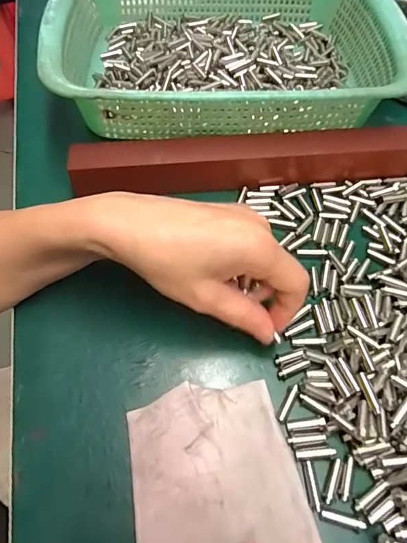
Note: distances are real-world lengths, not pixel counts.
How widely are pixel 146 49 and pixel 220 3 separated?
4.11 inches

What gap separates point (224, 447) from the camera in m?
0.256

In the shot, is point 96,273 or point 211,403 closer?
point 211,403

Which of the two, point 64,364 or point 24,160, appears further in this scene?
point 24,160

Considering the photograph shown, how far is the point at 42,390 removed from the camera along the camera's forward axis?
267 mm

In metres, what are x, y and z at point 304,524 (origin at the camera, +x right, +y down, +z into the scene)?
(0.049, 0.118, 0.239)

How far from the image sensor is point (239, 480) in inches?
9.83

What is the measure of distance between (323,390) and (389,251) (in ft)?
0.361

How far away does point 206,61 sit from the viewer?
0.347 m

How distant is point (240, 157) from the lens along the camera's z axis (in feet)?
0.997

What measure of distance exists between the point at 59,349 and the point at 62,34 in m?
0.243

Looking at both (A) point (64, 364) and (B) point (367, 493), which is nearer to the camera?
(B) point (367, 493)

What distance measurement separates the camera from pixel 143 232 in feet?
0.743

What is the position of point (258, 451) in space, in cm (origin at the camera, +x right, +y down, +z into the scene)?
(2.9, 9.2, 25.5)

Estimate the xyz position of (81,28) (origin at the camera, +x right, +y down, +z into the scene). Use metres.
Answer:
(-0.115, -0.228, 0.356)

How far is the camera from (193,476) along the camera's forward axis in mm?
251

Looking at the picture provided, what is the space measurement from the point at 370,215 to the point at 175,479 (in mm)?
217

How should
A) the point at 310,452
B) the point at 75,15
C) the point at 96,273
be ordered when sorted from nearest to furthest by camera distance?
the point at 310,452
the point at 96,273
the point at 75,15

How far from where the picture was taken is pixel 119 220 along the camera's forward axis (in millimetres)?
226

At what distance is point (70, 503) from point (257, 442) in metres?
0.101

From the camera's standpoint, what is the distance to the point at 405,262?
29.6cm

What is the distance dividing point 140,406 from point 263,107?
0.714 ft

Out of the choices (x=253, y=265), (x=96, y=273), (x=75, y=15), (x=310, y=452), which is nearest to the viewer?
(x=253, y=265)
